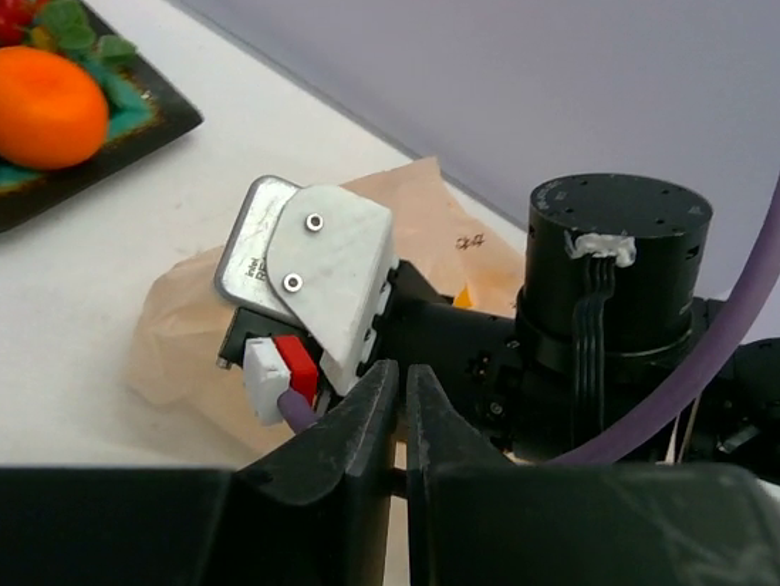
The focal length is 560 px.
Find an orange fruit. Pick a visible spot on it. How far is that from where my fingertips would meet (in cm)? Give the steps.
Where the fingertips would meet: at (407, 366), depth: about 14.9 cm
Orange fruit: at (40, 104), depth: about 33.3 cm
Ahead = object depth - fingertip depth = 33.3 - 14.9 = 18.4 cm
Right of the fingertips: about -22.9 cm
Down from the fingertips: about -13.5 cm
Straight-line distance = sqrt(ahead^2 + right^2 + down^2) = sqrt(18.4^2 + (-22.9)^2 + (-13.5)^2) = 32.3 cm
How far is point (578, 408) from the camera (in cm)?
17.9
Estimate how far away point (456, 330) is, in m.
0.21
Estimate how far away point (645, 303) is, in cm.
17.1
